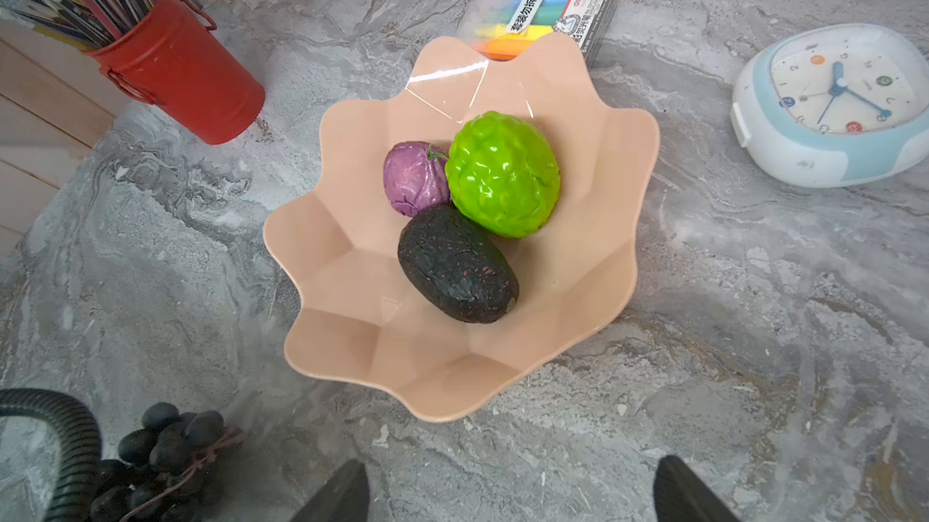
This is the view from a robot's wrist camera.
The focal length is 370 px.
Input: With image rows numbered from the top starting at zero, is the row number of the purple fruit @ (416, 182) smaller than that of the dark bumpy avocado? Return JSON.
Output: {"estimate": "yes"}
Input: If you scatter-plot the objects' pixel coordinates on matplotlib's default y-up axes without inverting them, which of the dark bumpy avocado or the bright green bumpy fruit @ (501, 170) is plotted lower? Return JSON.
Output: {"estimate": "the bright green bumpy fruit"}
